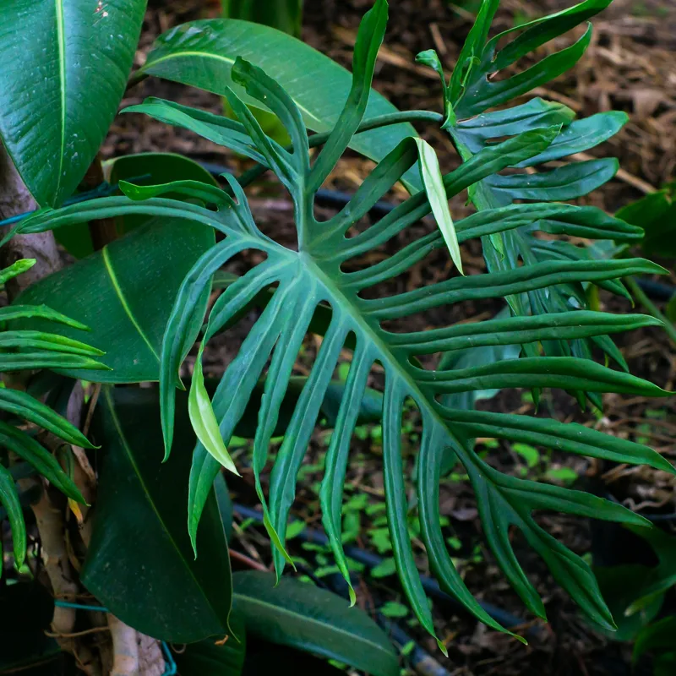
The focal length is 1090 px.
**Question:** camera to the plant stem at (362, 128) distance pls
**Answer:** around 859 millimetres

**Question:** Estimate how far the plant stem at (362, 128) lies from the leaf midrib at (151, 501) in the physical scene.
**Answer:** around 386 millimetres

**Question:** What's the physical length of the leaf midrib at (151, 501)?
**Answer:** around 247 millimetres

